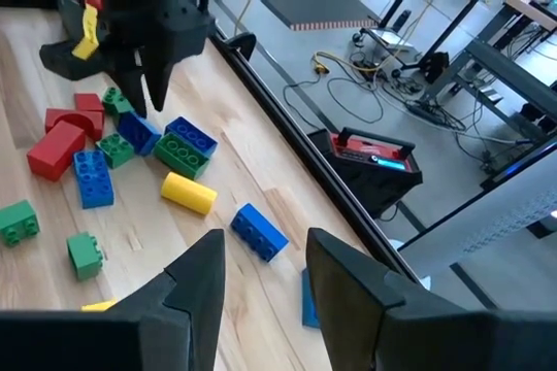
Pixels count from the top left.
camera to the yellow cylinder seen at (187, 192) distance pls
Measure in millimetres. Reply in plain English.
The yellow cylinder seen at (187, 192) sits about 381 millimetres away.
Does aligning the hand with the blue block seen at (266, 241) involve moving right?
Yes
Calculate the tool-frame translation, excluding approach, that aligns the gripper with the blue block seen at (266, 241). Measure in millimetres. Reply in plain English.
The sideways and vertical offset from the gripper's axis to the blue block seen at (266, 241) is 28 millimetres to the right and 131 millimetres down.
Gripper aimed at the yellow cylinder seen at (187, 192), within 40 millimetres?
No
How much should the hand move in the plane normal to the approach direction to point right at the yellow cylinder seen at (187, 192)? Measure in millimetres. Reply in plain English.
The sideways and vertical offset from the gripper's axis to the yellow cylinder seen at (187, 192) is 61 millimetres to the left and 83 millimetres down.
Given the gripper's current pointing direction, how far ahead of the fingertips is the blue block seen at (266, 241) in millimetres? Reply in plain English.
About 230 millimetres along the axis.
